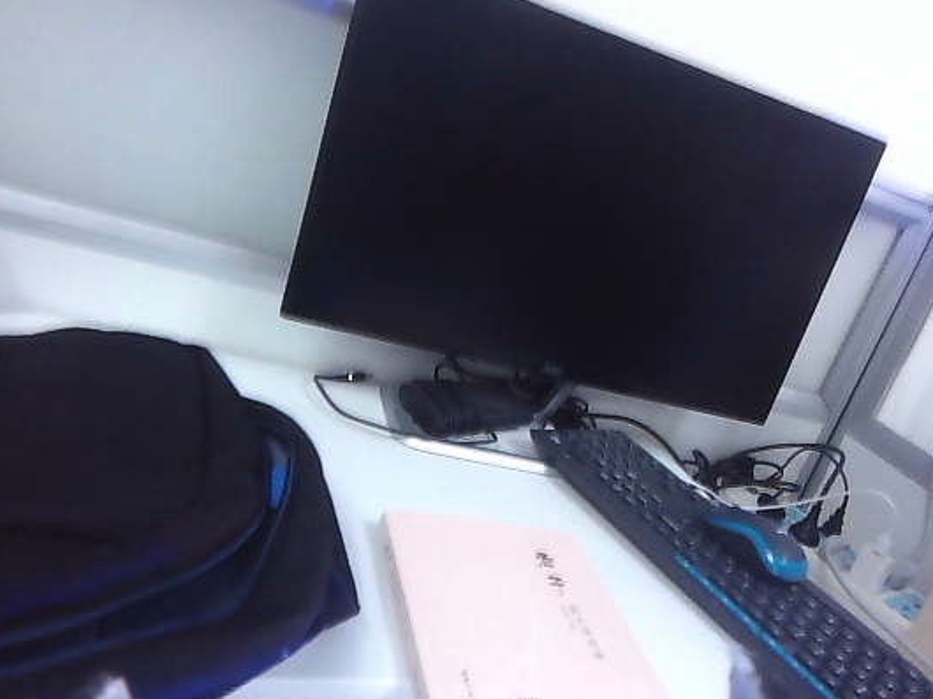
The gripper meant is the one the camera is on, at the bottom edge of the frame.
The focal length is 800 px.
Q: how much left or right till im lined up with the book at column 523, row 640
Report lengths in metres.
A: 0.020 m to the right
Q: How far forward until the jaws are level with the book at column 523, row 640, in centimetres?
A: 29.0 cm
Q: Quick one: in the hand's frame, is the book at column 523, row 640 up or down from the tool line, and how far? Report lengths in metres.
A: 0.317 m down
